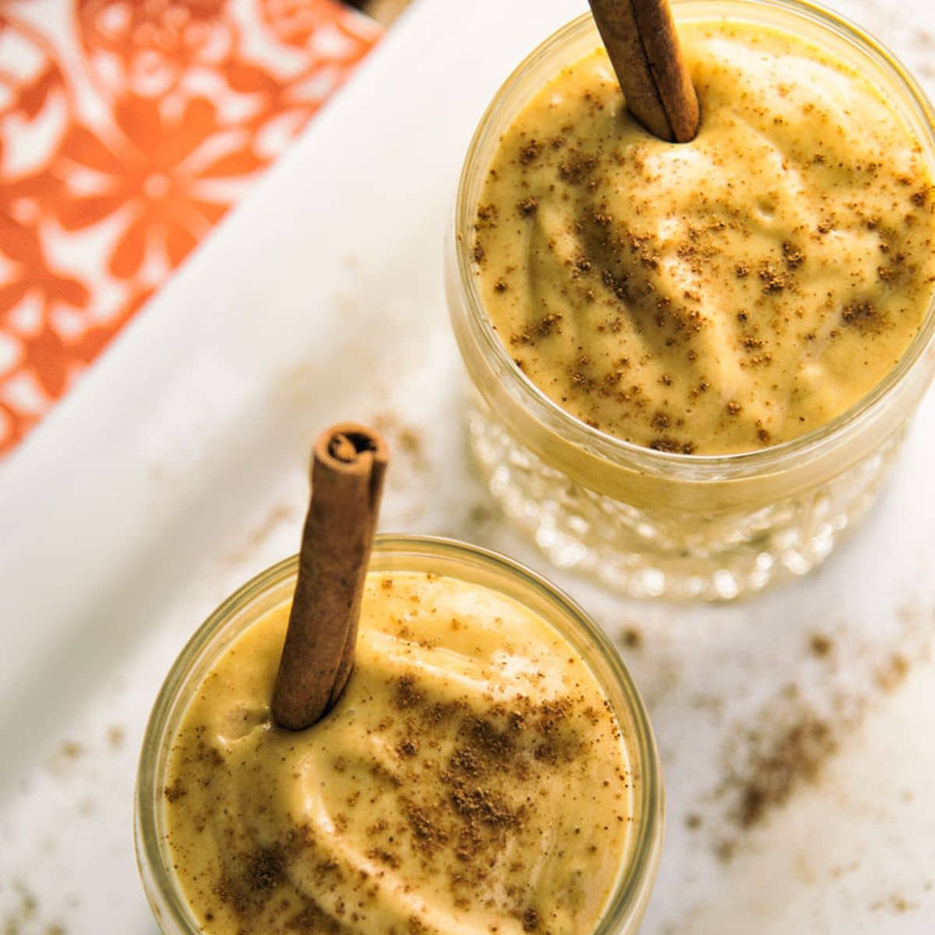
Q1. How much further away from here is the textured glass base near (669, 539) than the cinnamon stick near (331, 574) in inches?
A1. 3.8 in

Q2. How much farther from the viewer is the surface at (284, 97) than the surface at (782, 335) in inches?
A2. 4.3 in

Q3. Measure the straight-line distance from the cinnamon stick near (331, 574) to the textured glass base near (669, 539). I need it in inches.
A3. 4.4 in

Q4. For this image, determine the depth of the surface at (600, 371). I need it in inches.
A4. 15.4 in

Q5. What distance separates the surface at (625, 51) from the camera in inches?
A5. 14.9 in

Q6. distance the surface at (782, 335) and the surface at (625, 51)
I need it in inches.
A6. 2.1 in

